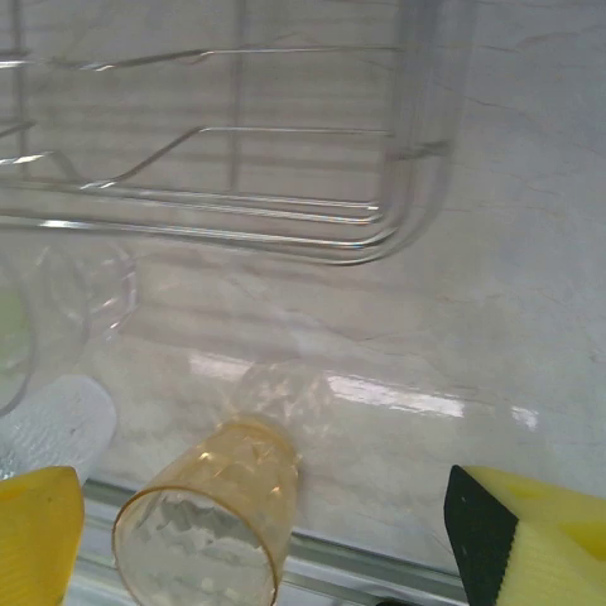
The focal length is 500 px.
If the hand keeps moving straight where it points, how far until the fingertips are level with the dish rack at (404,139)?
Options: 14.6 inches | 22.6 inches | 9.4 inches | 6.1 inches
6.1 inches
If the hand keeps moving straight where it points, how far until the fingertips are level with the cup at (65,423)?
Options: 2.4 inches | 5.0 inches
5.0 inches
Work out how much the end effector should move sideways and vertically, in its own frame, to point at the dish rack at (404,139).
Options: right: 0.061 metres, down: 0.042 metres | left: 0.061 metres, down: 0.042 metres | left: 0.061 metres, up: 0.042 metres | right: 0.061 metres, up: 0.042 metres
right: 0.061 metres, up: 0.042 metres
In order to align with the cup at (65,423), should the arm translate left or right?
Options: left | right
left
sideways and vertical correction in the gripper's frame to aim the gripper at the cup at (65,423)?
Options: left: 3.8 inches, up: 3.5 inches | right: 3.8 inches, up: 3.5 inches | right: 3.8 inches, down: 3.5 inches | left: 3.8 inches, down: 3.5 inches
left: 3.8 inches, down: 3.5 inches
